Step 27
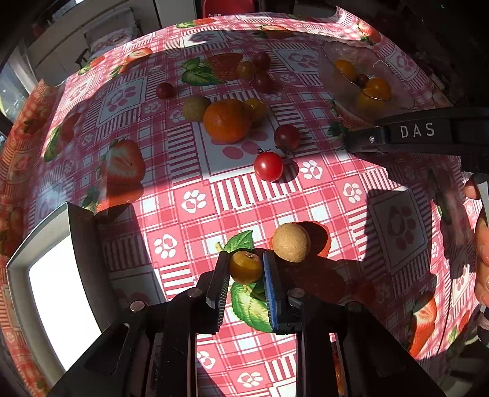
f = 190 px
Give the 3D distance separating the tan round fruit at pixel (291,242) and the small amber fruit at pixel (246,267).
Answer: Approx. 32mm.
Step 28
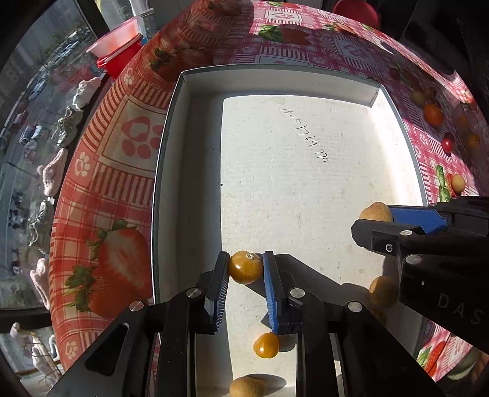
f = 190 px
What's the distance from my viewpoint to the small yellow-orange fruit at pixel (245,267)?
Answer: Approx. 108mm.
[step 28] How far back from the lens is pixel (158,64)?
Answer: Approx. 151mm.
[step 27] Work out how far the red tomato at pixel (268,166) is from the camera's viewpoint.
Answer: Approx. 130mm.
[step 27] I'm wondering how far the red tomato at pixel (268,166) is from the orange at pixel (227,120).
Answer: Approx. 46mm.
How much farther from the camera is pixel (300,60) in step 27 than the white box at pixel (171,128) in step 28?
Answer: 69mm.
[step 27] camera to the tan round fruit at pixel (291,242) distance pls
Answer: Approx. 115mm.
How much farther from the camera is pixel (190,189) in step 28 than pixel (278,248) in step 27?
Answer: 24mm.
